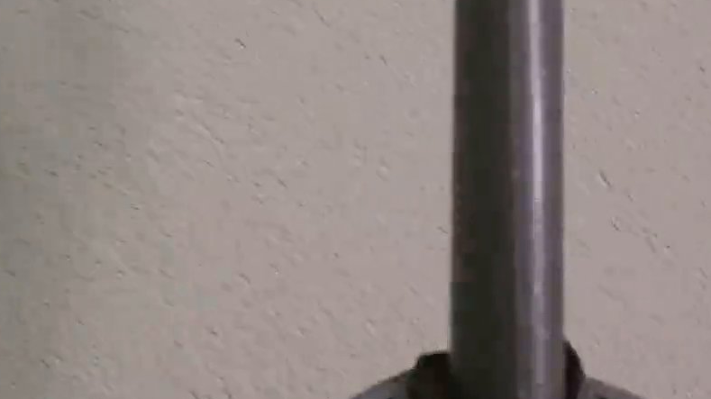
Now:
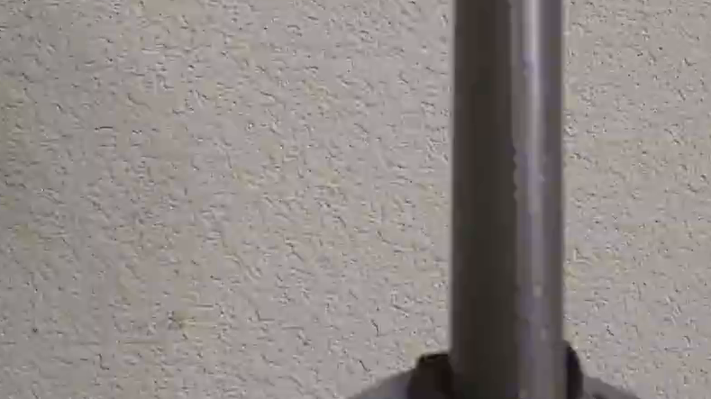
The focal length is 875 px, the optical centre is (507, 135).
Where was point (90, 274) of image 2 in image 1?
out of view
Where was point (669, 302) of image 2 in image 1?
out of view
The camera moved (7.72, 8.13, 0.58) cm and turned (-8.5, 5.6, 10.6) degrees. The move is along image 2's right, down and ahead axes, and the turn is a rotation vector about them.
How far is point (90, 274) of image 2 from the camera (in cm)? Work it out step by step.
Match in image 1: out of view, so can't triangulate
Estimated depth ≈ 27.1 cm
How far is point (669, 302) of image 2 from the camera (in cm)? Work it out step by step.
Match in image 1: out of view, so can't triangulate
Estimated depth ≈ 33.7 cm
